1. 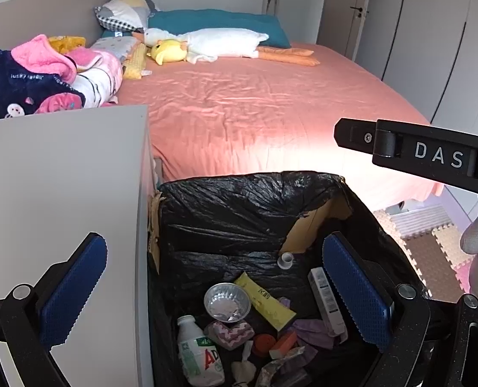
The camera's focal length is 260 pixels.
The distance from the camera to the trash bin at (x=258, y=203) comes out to 430 mm.
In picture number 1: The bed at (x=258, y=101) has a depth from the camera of 1056 mm.
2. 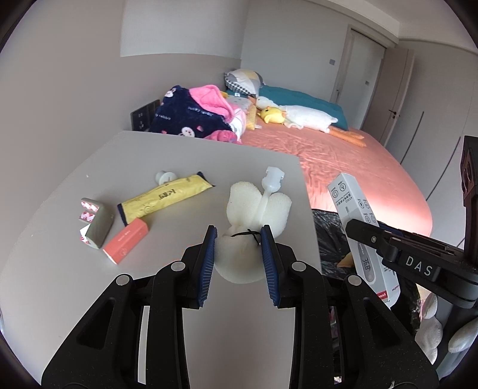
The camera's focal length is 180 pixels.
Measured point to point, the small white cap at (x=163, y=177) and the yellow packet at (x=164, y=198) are 43 mm apart.
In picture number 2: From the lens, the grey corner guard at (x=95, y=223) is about 175 mm away.
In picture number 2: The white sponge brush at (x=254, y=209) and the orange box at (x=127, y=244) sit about 161 mm from each other.
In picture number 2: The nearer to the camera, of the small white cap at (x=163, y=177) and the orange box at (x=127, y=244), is the orange box.
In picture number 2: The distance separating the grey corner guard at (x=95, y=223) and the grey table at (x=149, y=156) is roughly 210 mm.
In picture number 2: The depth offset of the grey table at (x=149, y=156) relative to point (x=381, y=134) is -1787 mm.
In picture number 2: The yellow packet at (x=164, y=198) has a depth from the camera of 241 mm.
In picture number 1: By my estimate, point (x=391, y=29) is 1818 mm from the camera.
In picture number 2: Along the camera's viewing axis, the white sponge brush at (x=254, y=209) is 132 mm out.
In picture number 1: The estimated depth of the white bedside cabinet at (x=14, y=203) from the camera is 206 mm.
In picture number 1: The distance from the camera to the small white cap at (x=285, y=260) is 549 mm.
